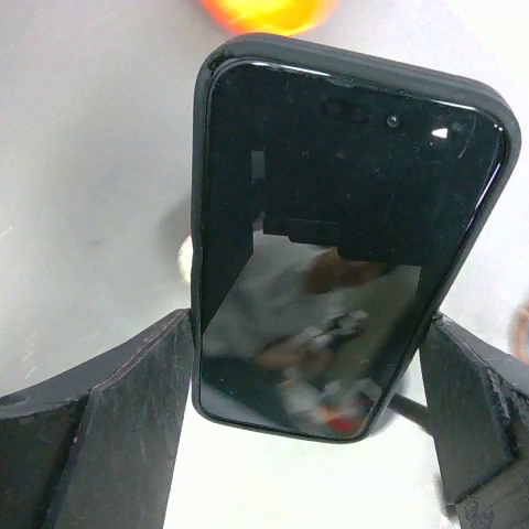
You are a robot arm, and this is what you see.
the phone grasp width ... 0.074 m
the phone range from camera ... 0.101 m
